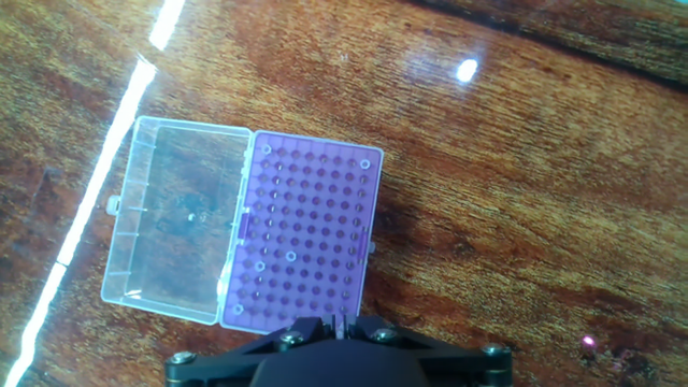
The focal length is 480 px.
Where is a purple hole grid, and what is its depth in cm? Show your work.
Pixel: (314, 175)
Opposite edges: (243, 228), (367, 248)
Size in the image = sqrt((367 - 243)^2 + (248 - 228)^2) = 126 px
Actual size: about 7.7 cm
Depth = focal length * actual size / size in the image = 480 * 7.7 / 126 = 29.3 cm
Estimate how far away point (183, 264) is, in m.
0.342
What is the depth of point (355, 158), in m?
0.300
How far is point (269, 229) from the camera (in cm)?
29.8
